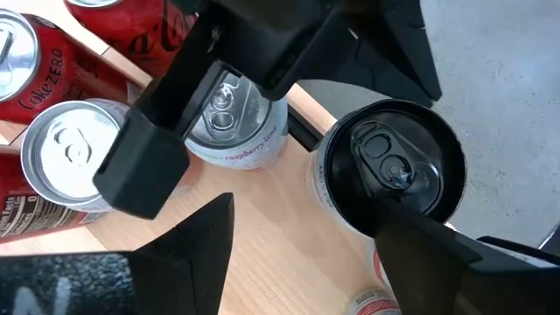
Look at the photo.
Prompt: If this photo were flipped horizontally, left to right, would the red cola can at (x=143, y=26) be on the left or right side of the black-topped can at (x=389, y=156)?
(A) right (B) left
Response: (A) right

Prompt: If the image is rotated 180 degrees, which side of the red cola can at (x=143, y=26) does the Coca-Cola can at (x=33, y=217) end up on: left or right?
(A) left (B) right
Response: (B) right

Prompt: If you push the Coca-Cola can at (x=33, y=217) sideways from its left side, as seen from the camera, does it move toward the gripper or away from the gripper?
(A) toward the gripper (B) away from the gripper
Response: (A) toward the gripper

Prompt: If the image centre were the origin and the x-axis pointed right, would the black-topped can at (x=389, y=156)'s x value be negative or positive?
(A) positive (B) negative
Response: (A) positive

